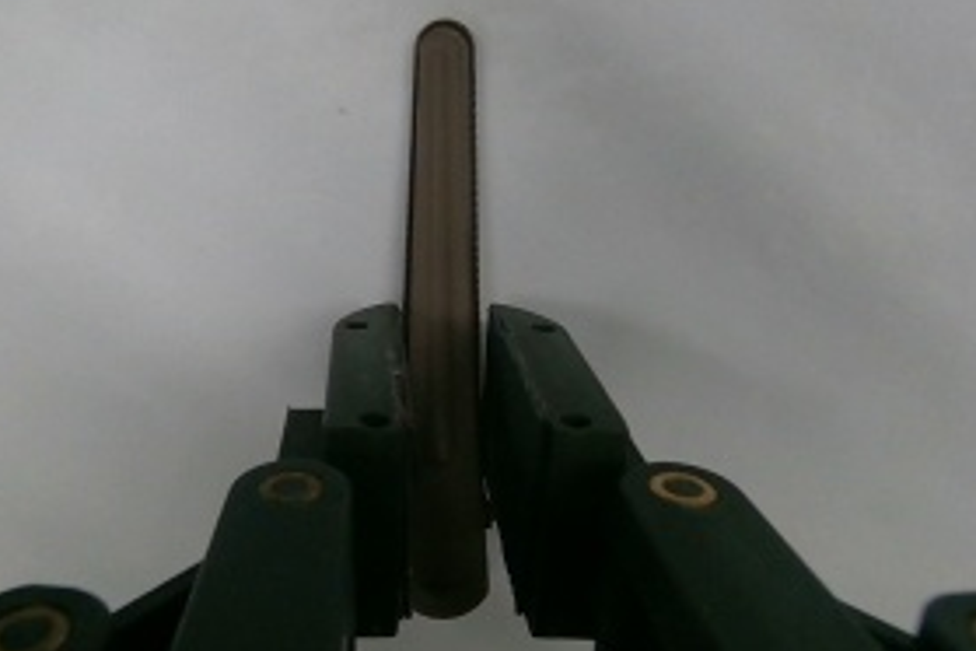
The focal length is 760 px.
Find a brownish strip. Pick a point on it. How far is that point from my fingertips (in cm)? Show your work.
Where the fingertips would meet: at (440, 387), depth ≈ 11.2 cm
Brownish strip: at (446, 509), depth ≈ 8.7 cm
Ahead = object depth - fingertip depth = 8.7 - 11.2 = -2.5 cm
Right of the fingertips ≈ -0.1 cm
Down from the fingertips ≈ 1.3 cm
Distance = √(ahead² + right² + down²) = √((-2.5)² + (-0.1)² + 1.3²) = 2.8 cm
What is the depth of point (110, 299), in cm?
11.1
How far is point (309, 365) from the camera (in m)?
0.11
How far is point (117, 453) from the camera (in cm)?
11.5
